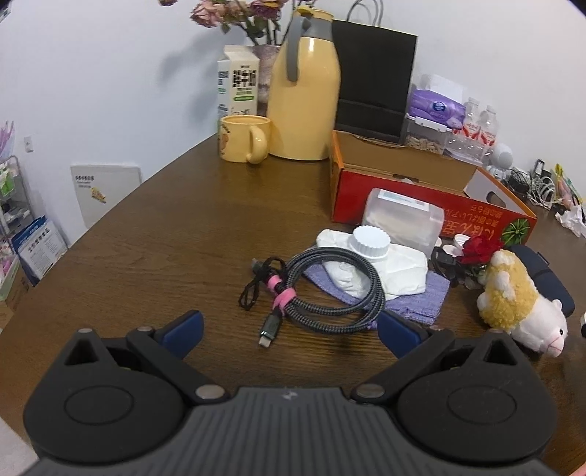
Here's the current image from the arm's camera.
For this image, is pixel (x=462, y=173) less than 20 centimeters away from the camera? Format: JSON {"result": false}
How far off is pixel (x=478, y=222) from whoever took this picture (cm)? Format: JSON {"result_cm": 30.9}
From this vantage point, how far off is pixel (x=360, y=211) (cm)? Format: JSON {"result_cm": 32.6}
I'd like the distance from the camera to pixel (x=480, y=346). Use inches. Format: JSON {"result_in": 2.8}
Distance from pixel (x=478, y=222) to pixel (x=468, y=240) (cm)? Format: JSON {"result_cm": 7.1}
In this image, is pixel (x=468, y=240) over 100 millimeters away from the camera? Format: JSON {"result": true}
